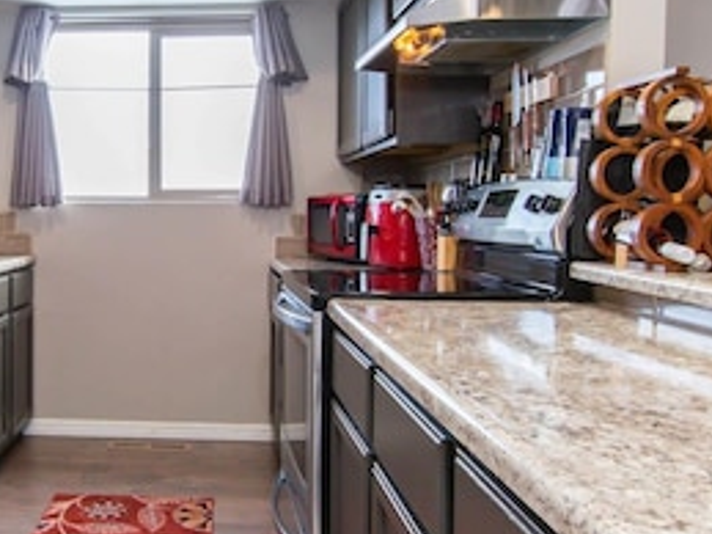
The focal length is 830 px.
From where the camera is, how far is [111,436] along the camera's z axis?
13.4 feet

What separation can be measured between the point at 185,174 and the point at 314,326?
233cm

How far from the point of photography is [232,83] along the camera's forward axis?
424 cm

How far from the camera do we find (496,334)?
159 centimetres

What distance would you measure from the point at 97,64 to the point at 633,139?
2987 millimetres

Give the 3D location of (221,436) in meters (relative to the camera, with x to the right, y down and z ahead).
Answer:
(-0.70, 0.87, 4.17)

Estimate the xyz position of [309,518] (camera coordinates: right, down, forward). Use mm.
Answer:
(-131, 660, 2172)

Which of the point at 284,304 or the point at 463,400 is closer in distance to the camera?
the point at 463,400

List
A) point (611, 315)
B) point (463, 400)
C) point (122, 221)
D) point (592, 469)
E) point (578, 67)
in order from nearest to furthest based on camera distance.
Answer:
point (592, 469) < point (463, 400) < point (611, 315) < point (578, 67) < point (122, 221)

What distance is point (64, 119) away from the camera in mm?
4122

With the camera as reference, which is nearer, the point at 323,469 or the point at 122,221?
the point at 323,469

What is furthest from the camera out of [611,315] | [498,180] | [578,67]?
[498,180]

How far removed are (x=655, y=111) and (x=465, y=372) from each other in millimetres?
983

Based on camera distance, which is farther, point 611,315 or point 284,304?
point 284,304

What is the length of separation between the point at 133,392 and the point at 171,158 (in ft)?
4.02

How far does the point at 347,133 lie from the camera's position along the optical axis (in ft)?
13.0

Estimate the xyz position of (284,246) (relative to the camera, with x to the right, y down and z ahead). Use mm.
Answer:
(-380, -102, 4216)

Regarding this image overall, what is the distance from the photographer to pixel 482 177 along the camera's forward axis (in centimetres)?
308

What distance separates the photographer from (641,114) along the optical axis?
1968 mm

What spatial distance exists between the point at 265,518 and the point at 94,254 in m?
1.73

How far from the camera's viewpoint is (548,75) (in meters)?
2.58

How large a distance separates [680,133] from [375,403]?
903mm

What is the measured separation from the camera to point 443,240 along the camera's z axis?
2850 mm
